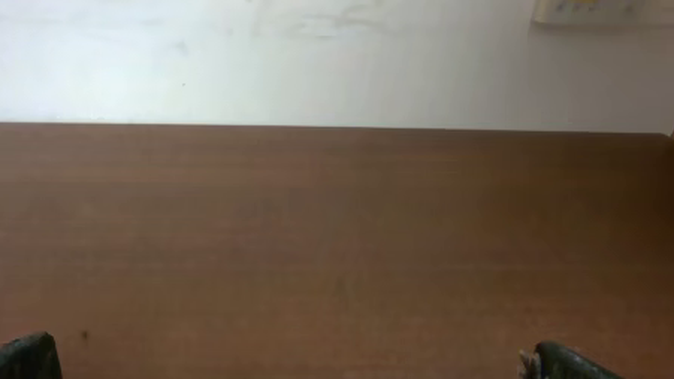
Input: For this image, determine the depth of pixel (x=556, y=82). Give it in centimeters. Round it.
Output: ~64 centimeters
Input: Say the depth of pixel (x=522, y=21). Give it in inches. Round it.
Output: ~23 inches
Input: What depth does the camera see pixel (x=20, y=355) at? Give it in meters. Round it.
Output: ~0.08 meters
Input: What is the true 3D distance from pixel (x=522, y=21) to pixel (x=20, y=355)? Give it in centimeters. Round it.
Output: ~63 centimeters
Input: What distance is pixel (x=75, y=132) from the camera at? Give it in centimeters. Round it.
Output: ~56 centimeters
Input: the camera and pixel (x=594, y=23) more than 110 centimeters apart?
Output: nope
